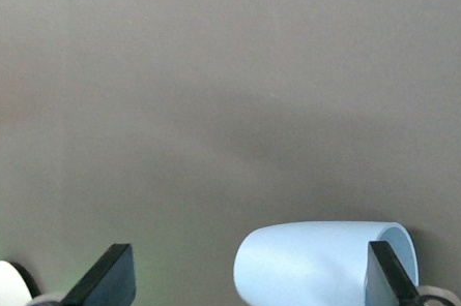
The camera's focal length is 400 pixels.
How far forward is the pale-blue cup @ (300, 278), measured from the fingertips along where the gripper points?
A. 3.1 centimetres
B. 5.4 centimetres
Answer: B
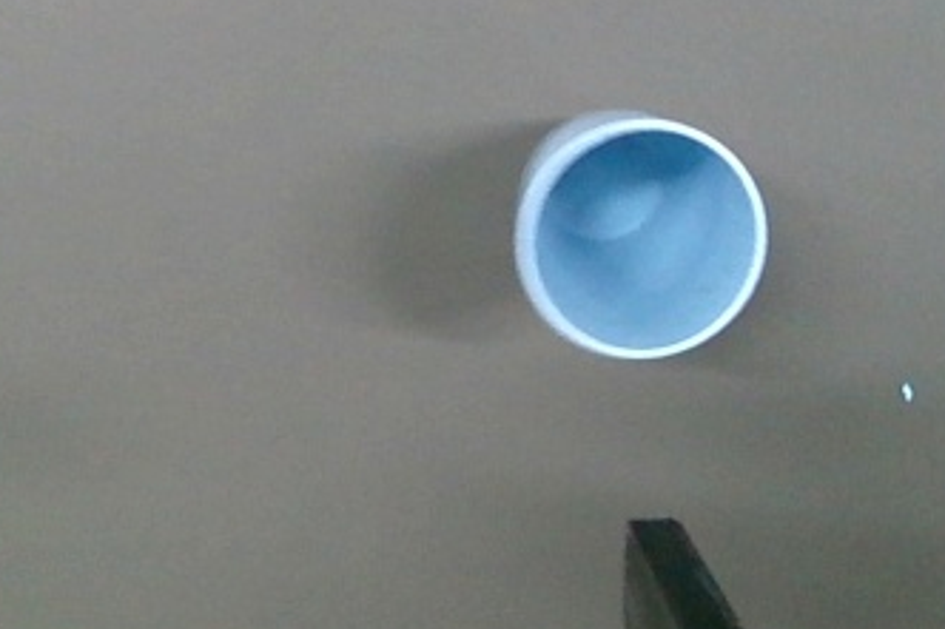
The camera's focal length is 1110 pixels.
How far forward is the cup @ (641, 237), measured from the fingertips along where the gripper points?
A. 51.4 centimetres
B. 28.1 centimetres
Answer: B
